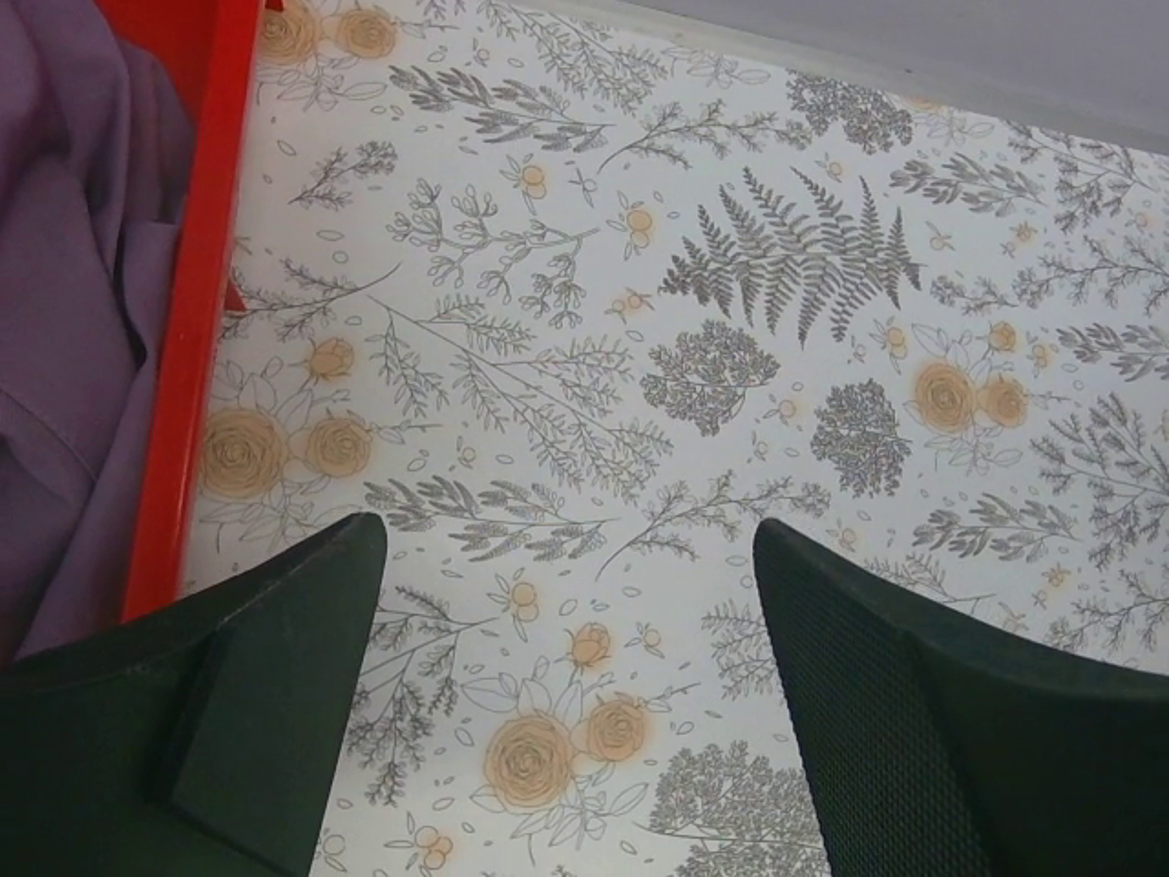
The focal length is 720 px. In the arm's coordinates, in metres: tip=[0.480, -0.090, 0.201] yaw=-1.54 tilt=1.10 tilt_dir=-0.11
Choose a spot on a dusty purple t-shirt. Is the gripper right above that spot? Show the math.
Dusty purple t-shirt: pixel (95, 128)
Where the gripper would land: (462, 565)
Gap right in the picture ≈ -0.144 m
Gap up in the picture ≈ 0.149 m
Picture right, in the arm's axes = (cos(yaw), sin(yaw)) = (cos(-1.54), sin(-1.54)) = (0.031, -1.000)
Picture up, in the arm's axes = (-sin(yaw), cos(yaw)) = (1.000, 0.031)
Move = gap right · picture right + gap up · picture up = -0.144 · (0.031, -1.000) + 0.149 · (1.000, 0.031) = (0.145, 0.149) m
New position = tip + move = (0.480, -0.090) + (0.145, 0.149) = (0.625, 0.059) m
Length of the move = √(0.145² + 0.149²) = 0.208 m
Lined up (within 0.02 m)? 0.208 ≥ 0.02, so no
